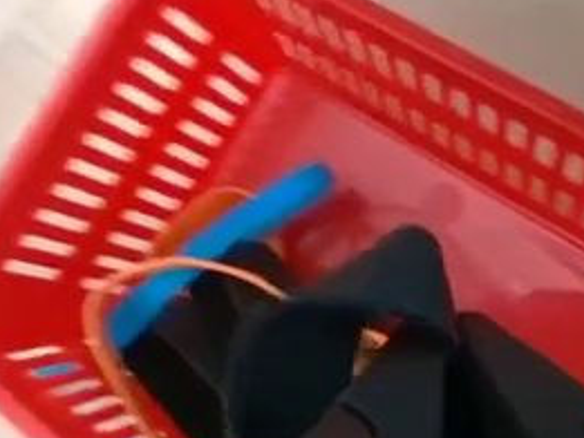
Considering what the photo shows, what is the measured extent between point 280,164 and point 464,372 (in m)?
0.126

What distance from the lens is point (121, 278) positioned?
181mm

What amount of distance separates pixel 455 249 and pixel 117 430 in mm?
92

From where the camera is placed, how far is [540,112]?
133 millimetres

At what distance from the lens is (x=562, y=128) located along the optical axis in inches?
5.21

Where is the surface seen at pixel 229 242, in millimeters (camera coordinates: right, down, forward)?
(-14, 6, 174)

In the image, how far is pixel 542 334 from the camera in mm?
175

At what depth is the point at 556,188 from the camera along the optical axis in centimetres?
16.2

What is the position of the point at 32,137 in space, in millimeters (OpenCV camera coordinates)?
(-57, -18, 170)

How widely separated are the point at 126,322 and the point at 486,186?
96 mm

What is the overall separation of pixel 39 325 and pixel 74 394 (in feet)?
0.078

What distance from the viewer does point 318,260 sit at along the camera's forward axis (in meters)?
0.199

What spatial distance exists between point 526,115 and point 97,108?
9.8 centimetres

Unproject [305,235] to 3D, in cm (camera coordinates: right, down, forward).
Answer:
(0.4, 0.5, 20.1)

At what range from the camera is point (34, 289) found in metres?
0.187

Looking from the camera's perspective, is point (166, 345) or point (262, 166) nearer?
point (166, 345)

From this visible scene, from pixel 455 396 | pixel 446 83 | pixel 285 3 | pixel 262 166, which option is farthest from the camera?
pixel 262 166

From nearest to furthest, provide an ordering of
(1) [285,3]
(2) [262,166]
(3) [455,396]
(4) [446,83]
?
(3) [455,396] < (4) [446,83] < (1) [285,3] < (2) [262,166]

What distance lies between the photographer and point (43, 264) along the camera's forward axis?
7.34 inches

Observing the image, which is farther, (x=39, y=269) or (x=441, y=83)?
(x=39, y=269)

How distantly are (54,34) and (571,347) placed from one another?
186mm

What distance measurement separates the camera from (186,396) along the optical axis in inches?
6.75

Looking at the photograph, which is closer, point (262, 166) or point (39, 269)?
point (39, 269)
